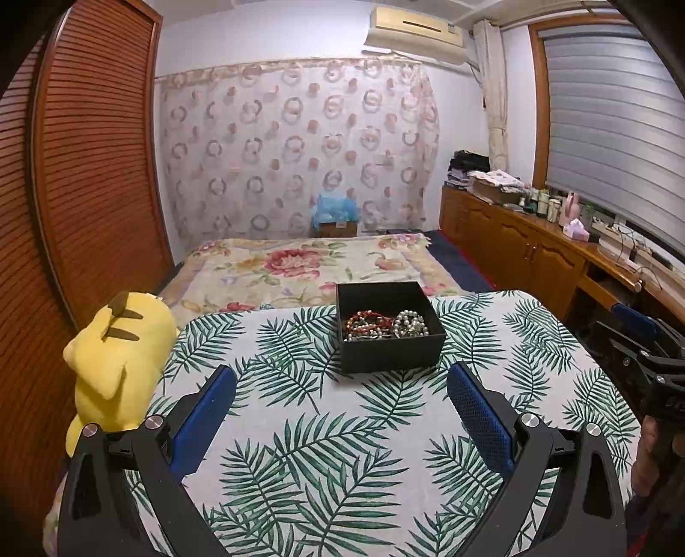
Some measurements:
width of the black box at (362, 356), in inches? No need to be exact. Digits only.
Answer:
6
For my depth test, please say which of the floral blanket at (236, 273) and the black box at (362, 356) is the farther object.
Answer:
floral blanket
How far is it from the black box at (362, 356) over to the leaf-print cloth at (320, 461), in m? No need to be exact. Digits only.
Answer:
0.13
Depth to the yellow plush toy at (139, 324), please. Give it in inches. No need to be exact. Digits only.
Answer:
20
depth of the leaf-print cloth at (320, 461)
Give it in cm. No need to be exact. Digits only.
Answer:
22
